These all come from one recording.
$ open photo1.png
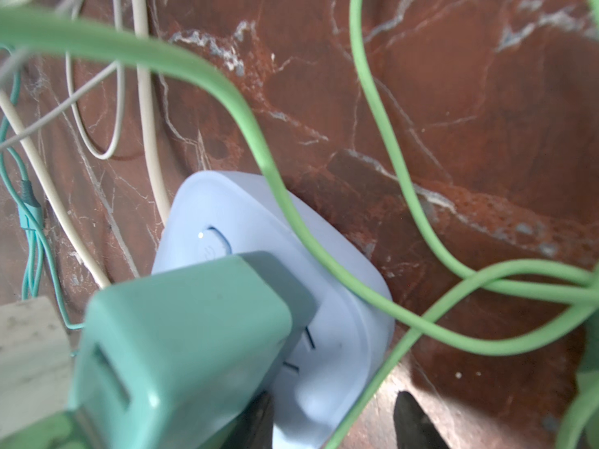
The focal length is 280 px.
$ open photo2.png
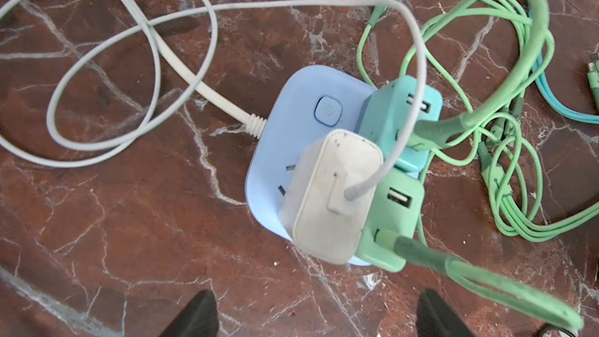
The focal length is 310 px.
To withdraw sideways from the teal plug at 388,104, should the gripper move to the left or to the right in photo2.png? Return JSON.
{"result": "left"}

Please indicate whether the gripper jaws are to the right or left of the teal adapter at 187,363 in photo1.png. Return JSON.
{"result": "right"}

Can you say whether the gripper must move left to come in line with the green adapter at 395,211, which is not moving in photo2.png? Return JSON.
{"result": false}

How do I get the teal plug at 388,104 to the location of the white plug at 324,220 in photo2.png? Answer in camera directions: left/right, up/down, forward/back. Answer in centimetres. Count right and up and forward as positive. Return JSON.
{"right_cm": -3.2, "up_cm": -4.3, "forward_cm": -3.3}

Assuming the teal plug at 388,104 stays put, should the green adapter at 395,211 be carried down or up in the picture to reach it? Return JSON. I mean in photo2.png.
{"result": "up"}

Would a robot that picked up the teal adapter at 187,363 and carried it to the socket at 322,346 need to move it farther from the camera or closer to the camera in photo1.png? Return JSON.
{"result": "farther"}

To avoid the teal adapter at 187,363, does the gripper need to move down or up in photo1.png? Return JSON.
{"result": "down"}

